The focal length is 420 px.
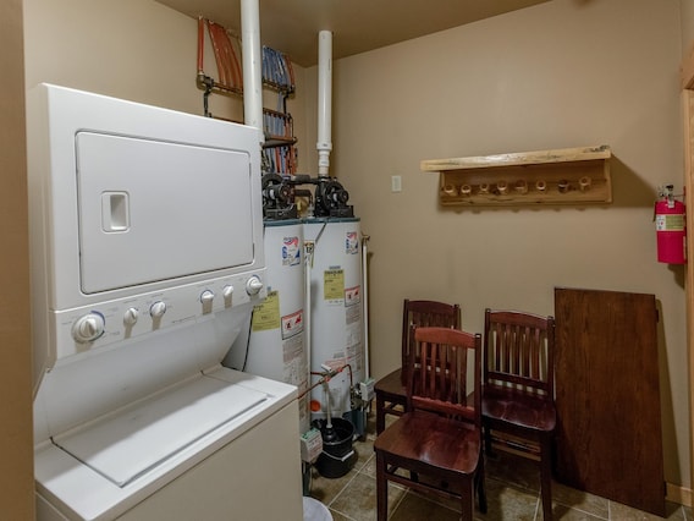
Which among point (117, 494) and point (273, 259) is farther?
point (273, 259)

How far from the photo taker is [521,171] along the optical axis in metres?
2.35

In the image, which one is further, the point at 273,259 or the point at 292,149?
the point at 292,149

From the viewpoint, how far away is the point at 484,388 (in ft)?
7.64

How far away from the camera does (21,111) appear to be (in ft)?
2.19

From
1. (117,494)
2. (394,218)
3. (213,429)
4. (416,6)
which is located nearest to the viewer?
(117,494)

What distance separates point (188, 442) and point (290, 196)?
124 cm

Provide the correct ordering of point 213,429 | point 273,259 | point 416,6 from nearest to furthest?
point 213,429, point 273,259, point 416,6

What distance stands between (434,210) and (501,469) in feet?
5.06

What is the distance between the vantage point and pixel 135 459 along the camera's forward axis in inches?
42.0

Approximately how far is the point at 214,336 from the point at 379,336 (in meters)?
1.65

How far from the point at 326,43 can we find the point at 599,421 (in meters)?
2.58

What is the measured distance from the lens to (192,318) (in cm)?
128

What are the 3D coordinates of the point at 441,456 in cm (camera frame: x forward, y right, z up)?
(165, 37, -77)

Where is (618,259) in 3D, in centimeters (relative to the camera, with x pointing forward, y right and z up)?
(214, 139, 0)

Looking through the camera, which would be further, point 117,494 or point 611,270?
point 611,270

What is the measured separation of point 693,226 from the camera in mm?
1767

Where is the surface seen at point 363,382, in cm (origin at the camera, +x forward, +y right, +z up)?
(260, 10, -76)

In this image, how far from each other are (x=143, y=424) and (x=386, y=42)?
8.35ft

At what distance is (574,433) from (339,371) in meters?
1.28

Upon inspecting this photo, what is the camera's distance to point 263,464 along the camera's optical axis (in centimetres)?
131

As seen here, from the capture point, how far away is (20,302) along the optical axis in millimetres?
670

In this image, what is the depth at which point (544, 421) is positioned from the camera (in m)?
1.95
